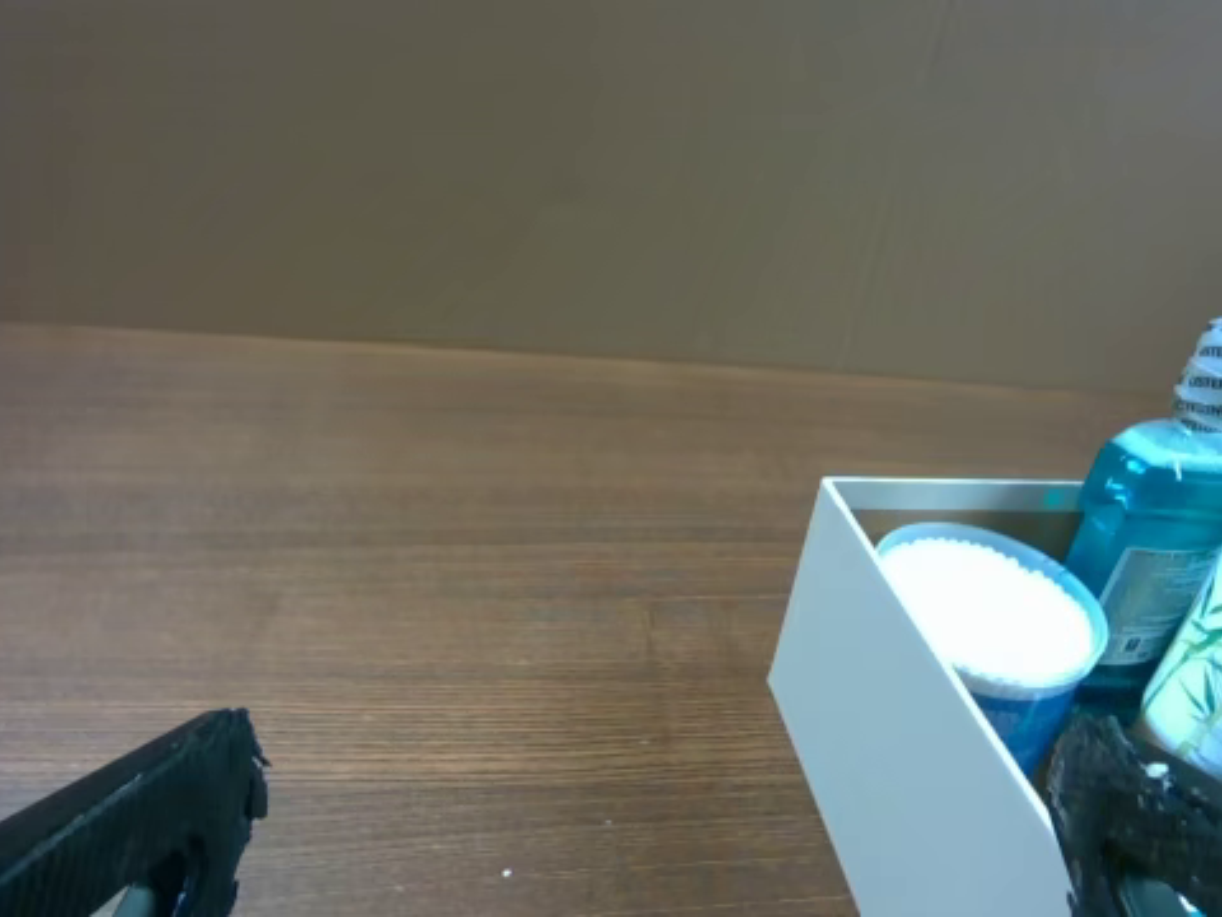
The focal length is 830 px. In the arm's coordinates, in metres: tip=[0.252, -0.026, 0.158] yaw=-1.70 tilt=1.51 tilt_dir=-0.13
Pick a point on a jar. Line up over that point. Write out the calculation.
Jar: pixel (994, 625)
Where the gripper would land: below the picture
Error right in the picture ≈ 0.127 m
Error up in the picture ≈ 0.149 m
Picture right, in the arm's axes = (cos(yaw), sin(yaw)) = (cos(-1.70), sin(-1.70)) = (-0.129, -0.992)
Picture up, in the arm's axes = (-sin(yaw), cos(yaw)) = (0.992, -0.129)
Move = error right * picture right + error up * picture up = 0.127 * (-0.129, -0.992) + 0.149 * (0.992, -0.129) = (0.131, -0.145) m
New position = tip + move = (0.252, -0.026) + (0.131, -0.145) = (0.383, -0.171) m
Distance to move = sqrt(0.131^2 + (-0.145)^2) = 0.195 m
Already lined up (within 0.02 m)? 0.195 >= 0.02, so no
